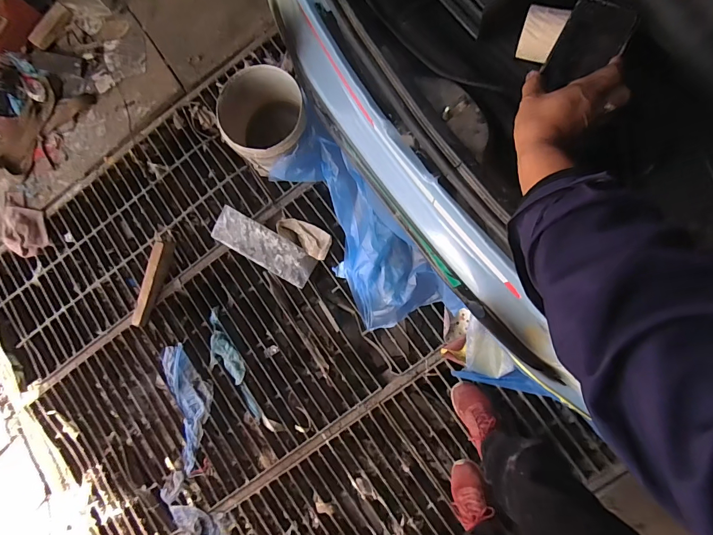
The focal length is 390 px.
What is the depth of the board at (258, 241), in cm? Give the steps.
Opposite edges: (216, 220), (311, 274)
Physical size: about 37.7 cm
Size in pixels = sqrt((311 - 216)^2 + (274 - 220)^2) = 109 px
Depth = focal length * physical size / size in pixels = 390 * 37.7 / 109 = 134.9 cm
